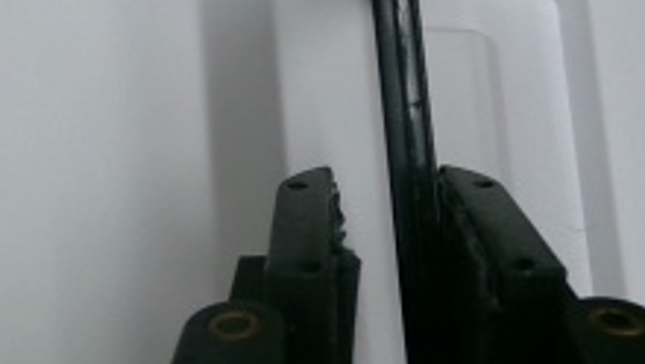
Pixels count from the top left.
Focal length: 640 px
Prompt: Depth of point column 532, row 306 from the viewer? A rough figure will do.
Response: 3 inches

Prompt: Distance from camera: which is greater, point column 408, row 250 or point column 265, row 321?
Response: point column 408, row 250

Prompt: Work out how far point column 309, row 283 is from the camera's viewpoint. A rough figure will do.
Response: 3 inches

